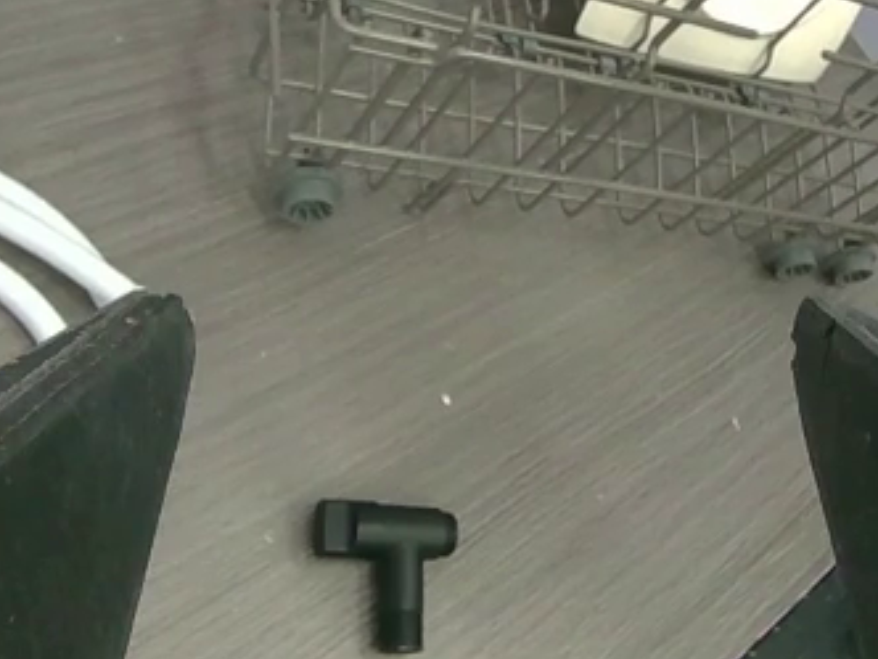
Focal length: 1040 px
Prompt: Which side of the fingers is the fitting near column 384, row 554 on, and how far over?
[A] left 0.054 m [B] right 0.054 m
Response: [A] left 0.054 m

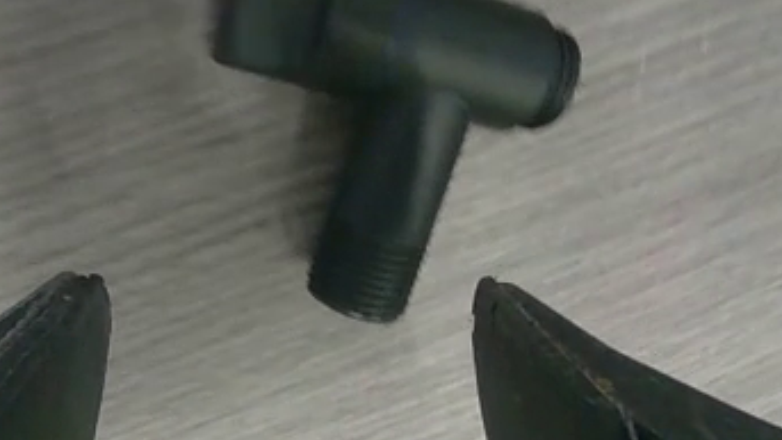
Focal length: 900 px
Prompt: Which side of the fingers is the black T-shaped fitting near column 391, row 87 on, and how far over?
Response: right 0.017 m

